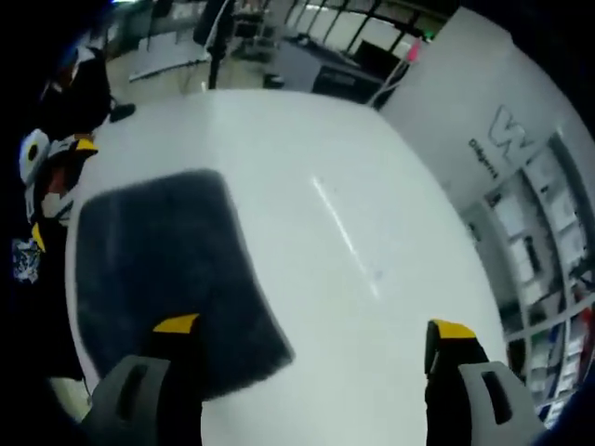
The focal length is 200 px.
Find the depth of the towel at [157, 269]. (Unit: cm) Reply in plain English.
The towel at [157, 269] lies at roughly 20.9 cm from the camera.

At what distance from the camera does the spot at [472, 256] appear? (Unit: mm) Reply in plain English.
The spot at [472, 256] is at a depth of 572 mm.

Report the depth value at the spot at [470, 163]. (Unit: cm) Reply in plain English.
Measured from the camera, the spot at [470, 163] is 160.9 cm away.

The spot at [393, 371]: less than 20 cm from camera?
No.

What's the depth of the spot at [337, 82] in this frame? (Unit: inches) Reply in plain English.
The depth of the spot at [337, 82] is 68.6 in.

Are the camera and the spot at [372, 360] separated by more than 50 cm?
No.

